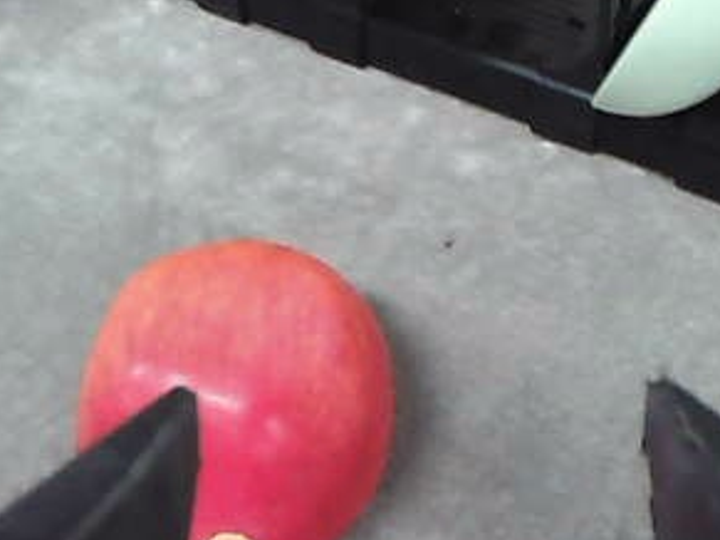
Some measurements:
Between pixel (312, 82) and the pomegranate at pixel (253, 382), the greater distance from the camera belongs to pixel (312, 82).
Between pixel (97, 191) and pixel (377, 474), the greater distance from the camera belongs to pixel (97, 191).
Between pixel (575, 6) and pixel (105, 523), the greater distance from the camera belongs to pixel (575, 6).
